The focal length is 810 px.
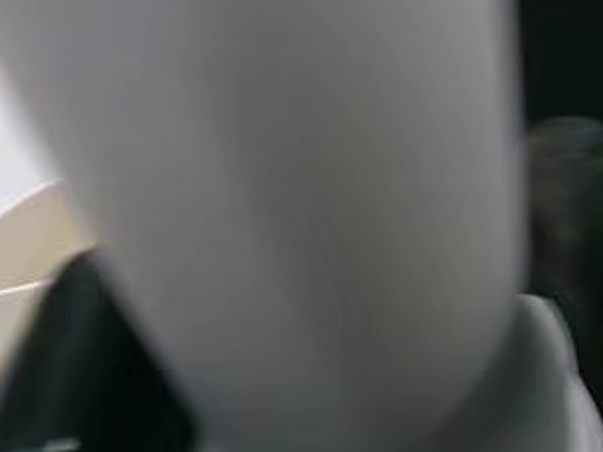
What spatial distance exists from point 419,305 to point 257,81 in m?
0.02

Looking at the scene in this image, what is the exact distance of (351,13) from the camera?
5.3 cm

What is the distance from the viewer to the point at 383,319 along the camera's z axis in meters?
0.06

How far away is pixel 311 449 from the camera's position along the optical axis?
6.8cm

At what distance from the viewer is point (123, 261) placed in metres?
0.06

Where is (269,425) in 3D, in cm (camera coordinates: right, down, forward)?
(-0.3, 1.6, 6.7)

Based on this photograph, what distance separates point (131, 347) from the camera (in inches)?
2.57

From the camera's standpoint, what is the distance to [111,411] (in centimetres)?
6.3

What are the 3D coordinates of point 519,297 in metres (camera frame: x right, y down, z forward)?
(0.017, 0.006, 0.066)

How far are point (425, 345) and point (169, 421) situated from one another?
2.2 centimetres

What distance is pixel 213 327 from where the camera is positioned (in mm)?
61

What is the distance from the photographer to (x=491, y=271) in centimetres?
6.1

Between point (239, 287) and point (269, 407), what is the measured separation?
1.2 centimetres

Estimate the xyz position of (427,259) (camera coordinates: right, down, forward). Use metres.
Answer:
(0.009, 0.002, 0.058)

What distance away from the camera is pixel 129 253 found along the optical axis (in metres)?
0.06
